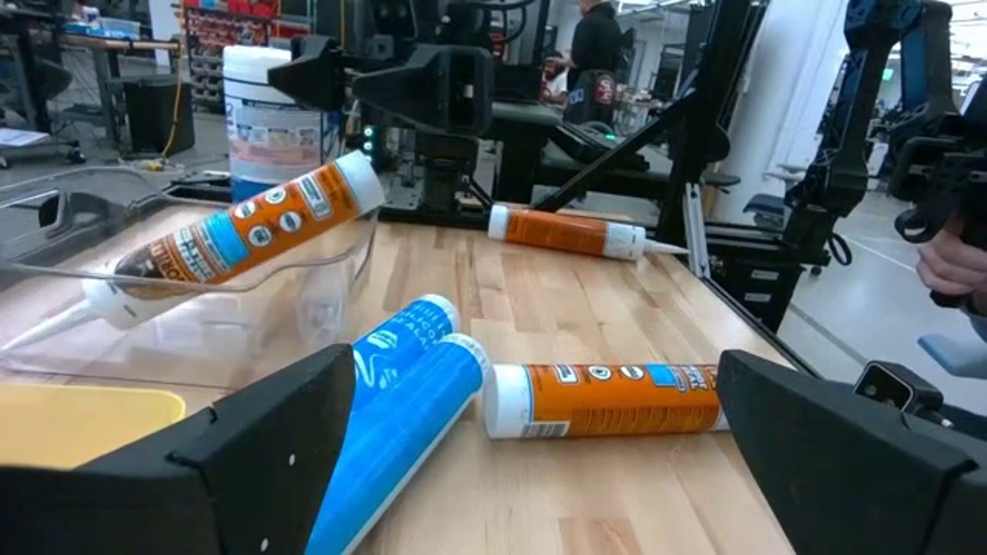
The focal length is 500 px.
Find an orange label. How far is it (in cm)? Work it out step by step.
Location: (594, 400)
Edges: (621, 366), (622, 434)
Apparent span = sqrt((622 - 621)**2 + (434 - 366)**2) = 68 px
Real span ~ 4.5 cm
Distance from the camera = focal length * real span / apparent span = 500 * 4.5 / 68 = 33.1 cm
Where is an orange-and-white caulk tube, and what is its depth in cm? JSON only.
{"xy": [232, 241], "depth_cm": 34.0}
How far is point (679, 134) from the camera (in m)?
0.754
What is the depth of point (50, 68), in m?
3.399
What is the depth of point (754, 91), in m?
3.644
